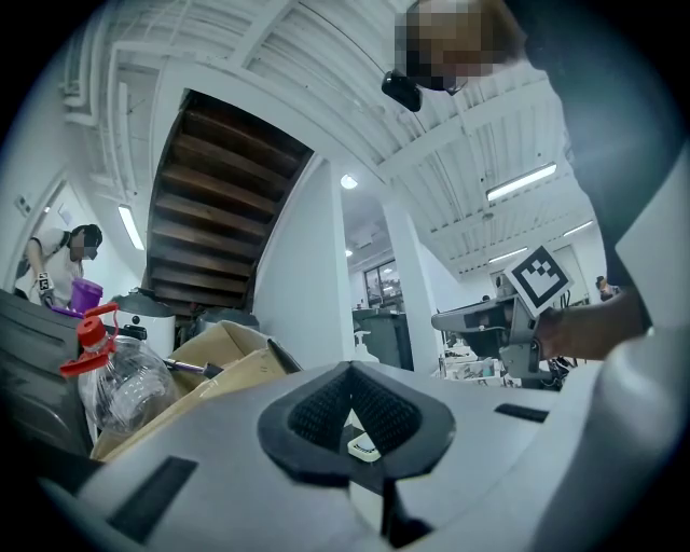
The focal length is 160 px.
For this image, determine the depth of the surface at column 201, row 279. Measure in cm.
Maybe 157.6 cm.
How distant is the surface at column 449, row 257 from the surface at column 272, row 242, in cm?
Roughly 423.8 cm.
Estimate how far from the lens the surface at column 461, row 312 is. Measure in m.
I'd say 0.183 m.
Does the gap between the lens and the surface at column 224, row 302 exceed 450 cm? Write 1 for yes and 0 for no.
0
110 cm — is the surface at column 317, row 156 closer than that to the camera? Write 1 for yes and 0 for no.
0
